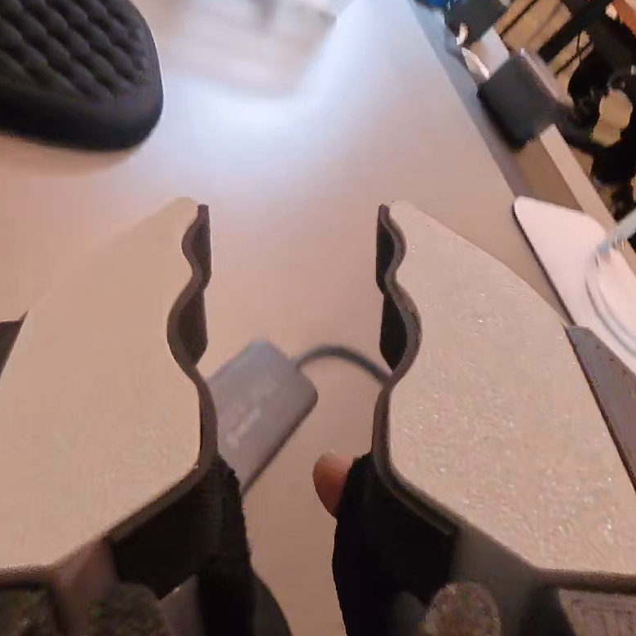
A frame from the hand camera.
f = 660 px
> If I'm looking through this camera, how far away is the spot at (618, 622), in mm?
64
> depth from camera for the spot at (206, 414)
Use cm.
8.1
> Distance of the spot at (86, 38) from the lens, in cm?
31.3
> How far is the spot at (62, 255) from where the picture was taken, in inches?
10.5
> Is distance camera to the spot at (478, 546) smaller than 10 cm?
yes
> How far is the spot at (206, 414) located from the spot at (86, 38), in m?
0.297
